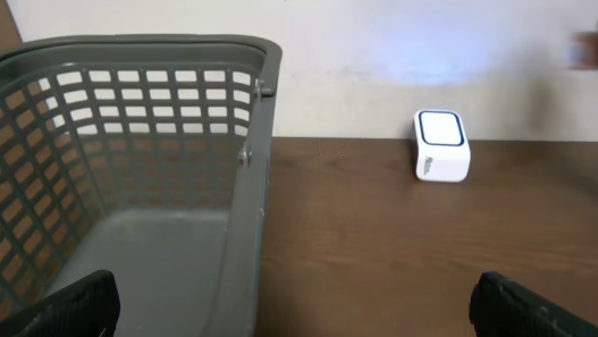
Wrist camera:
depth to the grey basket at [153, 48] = 39 cm
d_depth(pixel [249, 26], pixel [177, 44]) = 27 cm
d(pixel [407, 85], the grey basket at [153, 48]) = 49 cm
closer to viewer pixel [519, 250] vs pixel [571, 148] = pixel [519, 250]
